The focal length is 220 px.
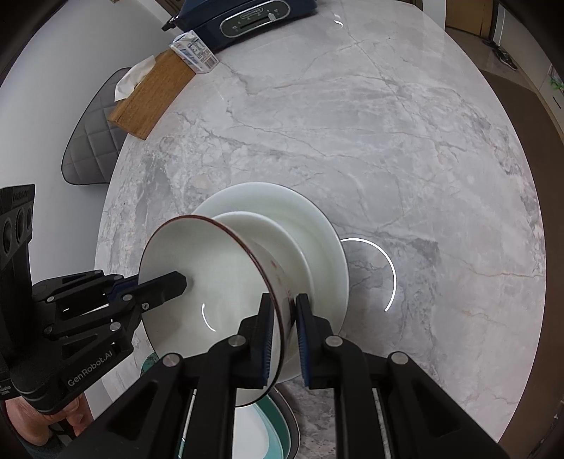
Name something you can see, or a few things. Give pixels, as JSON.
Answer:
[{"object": "grey chair", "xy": [92, 148]}, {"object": "blue appliance", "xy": [254, 13]}]

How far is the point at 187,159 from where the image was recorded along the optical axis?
0.873ft

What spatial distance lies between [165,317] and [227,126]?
0.779ft

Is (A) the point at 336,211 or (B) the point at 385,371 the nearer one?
(B) the point at 385,371

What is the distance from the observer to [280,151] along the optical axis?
215 mm

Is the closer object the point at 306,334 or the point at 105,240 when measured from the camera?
the point at 306,334

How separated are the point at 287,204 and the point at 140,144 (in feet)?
1.30

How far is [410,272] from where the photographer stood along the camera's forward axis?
0.513ft

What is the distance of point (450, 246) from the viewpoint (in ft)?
0.48

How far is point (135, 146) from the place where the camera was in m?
0.34

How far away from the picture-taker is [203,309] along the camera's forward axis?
15.1 cm

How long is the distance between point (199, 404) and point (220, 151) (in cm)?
26.3

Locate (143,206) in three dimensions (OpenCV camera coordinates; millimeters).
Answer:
(-221, -60, 287)

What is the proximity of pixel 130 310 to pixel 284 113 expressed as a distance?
0.25 meters

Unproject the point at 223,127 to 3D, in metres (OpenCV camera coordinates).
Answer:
(-0.082, -0.155, 0.253)

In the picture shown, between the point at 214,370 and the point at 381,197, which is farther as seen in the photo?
the point at 381,197

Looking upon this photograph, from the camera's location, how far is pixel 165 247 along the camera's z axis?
134 mm

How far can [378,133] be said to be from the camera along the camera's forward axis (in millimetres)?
183
